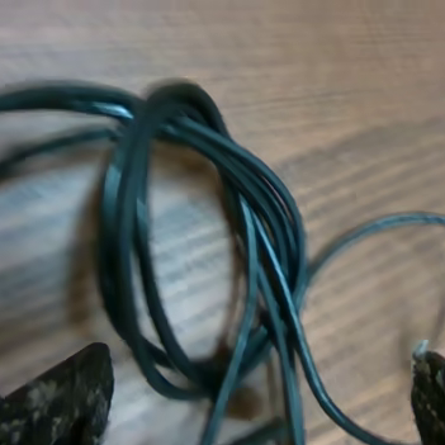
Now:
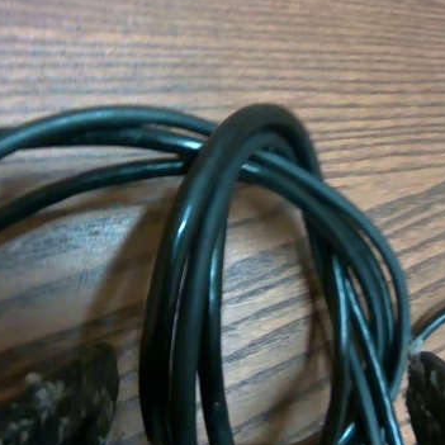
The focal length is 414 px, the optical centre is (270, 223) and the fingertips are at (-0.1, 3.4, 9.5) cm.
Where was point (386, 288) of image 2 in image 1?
[287, 221]
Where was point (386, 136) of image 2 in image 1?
[296, 99]
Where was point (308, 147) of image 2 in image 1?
[216, 114]
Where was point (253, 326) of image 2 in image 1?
[186, 251]
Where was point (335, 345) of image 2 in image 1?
[247, 263]
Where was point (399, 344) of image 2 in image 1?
[299, 261]
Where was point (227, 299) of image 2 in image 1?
[165, 232]
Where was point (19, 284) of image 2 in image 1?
[4, 227]
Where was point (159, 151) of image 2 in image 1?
[99, 119]
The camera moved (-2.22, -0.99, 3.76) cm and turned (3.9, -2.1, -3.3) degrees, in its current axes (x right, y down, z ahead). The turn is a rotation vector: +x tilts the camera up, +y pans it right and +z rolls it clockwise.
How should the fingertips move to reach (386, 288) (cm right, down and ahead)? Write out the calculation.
In image 1: (287, 221)
Lens distortion: small
Corrected for the turn = (287, 221) rotated by (-3.9, 2.1, 3.3) degrees = (302, 251)
Disparity in x = 302 - 386 = -84 px
Pixels from centre = 302 - 270 = 32 px
Depth = (focal length * move right - pixels from centre * move ahead) / disparity = (414 * (-2.22) - 32 * 3.76) / (-84) = (-919.08 - 120.32) / (-84) = -1039.4 / (-84) = 12.4 cm
Right of the camera = (x - centre x) * depth / focal length = (386 - 270) * 12.4 / 414 = 3.5 cm
Down from the camera = (y - centre y) * depth / focal length = (288 - 223) * 12.4 / 414 = 1.9 cm
Offset = (right, down, depth) - fingertips = (3.5, 1.9, 12.4) - (-0.1, 3.4, 9.5) = (3.6, -1.5, 2.9) cm
Would the fingertips close on that exact spot? no
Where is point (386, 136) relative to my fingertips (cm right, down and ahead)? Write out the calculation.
In image 1: (296, 99)
Lens distortion: small
Corrected for the turn = (296, 99) rotated by (-3.9, 2.1, 3.3) degrees = (317, 131)
Disparity in x = 317 - 386 = -69 px
Pixels from centre = 317 - 270 = 47 px
Depth = (focal length * move right - pixels from centre * move ahead) / disparity = (414 * (-2.22) - 47 * 3.76) / (-69) = (-919.08 - 176.72) / (-69) = -1095.8 / (-69) = 15.9 cm
Right of the camera = (x - centre x) * depth / focal length = (386 - 270) * 15.9 / 414 = 4.5 cm
Down from the camera = (y - centre y) * depth / focal length = (136 - 223) * 15.9 / 414 = -3.3 cm
Offset = (right, down, depth) - fingertips = (4.5, -3.3, 15.9) - (-0.1, 3.4, 9.5) = (4.6, -6.7, 6.4) cm
Would the fingertips close on that exact spot? no
